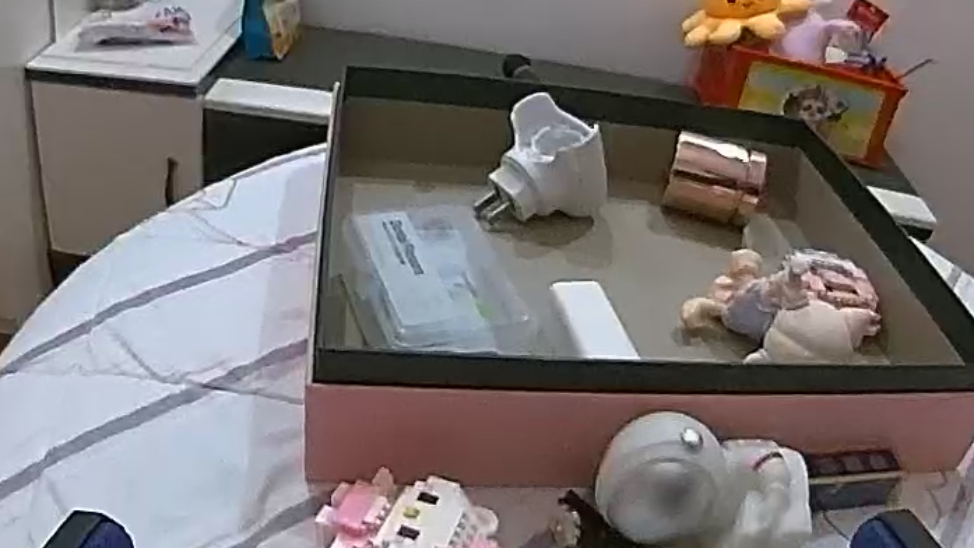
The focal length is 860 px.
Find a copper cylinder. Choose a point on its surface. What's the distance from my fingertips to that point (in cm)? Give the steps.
Where the fingertips would meet: at (481, 494), depth ≈ 13.1 cm
Copper cylinder: at (718, 179), depth ≈ 44.9 cm
Forward = object depth - fingertip depth = 44.9 - 13.1 = 31.8 cm
Right of the fingertips ≈ 12.7 cm
Down from the fingertips ≈ -8.3 cm
Total distance = √(forward² + right² + down²) = √(31.8² + 12.7² + (-8.3)²) = 35.2 cm
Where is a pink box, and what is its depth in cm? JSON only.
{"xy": [454, 436], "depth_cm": 28.2}
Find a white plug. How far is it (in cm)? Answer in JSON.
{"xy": [544, 176], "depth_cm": 42.1}
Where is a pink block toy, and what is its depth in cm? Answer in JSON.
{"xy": [415, 540], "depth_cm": 24.4}
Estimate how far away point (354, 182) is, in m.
0.446
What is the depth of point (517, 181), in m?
0.427
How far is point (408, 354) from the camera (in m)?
0.265
